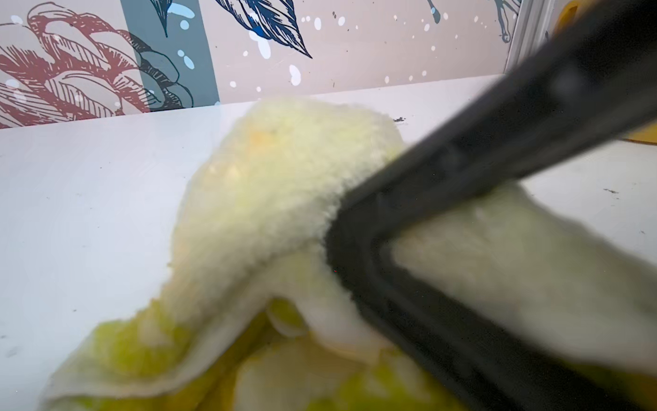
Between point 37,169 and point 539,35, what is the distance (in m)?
0.76

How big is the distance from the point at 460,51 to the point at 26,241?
0.64 m

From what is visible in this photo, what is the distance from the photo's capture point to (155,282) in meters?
0.17

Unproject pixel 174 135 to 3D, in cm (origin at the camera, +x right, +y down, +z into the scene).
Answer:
(-16.2, -6.9, 33.7)

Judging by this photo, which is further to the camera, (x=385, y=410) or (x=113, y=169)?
(x=113, y=169)

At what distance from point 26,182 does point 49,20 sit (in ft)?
0.68

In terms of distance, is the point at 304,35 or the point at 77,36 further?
the point at 304,35

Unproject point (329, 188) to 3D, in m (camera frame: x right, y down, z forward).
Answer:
(0.000, -0.004, 0.069)

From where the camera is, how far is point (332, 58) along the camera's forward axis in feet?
1.61

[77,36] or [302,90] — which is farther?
[302,90]

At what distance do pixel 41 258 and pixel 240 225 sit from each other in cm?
18.7

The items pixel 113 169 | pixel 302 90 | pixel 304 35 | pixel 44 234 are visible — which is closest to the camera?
pixel 44 234

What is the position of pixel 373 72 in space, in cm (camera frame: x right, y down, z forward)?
(7.7, -21.1, 52.8)

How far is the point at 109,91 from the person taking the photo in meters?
0.40

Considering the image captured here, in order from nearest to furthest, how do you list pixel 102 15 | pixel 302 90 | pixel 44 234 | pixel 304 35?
pixel 44 234, pixel 102 15, pixel 304 35, pixel 302 90

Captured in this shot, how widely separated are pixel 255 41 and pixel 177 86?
120 mm

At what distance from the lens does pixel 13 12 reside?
1.108 feet

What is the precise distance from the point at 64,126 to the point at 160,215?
0.778 ft

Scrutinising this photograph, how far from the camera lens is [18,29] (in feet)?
1.13

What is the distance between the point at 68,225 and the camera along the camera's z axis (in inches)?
8.32

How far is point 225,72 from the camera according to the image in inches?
17.36

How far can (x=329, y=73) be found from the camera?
0.50m

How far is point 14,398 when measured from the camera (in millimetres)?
126
